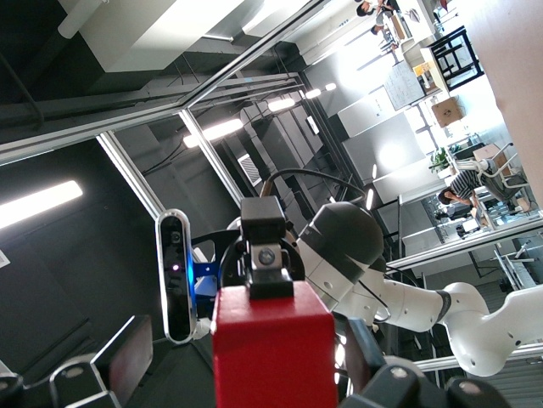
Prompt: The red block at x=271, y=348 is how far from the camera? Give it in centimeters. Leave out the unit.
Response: 11

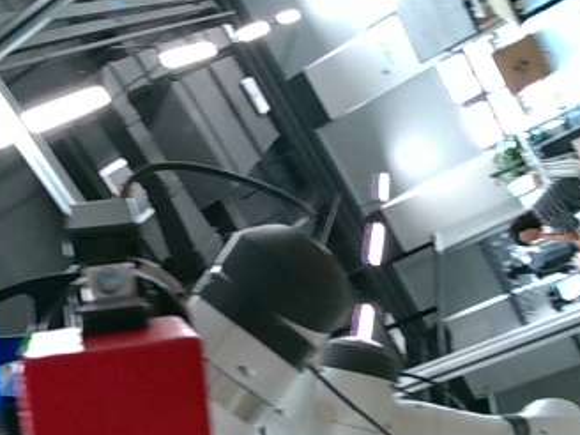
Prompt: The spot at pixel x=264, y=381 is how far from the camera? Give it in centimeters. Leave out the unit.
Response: 43

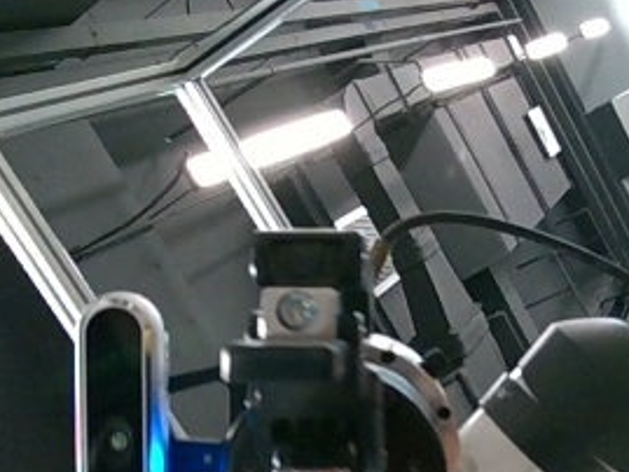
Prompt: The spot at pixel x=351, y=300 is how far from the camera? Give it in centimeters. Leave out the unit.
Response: 24

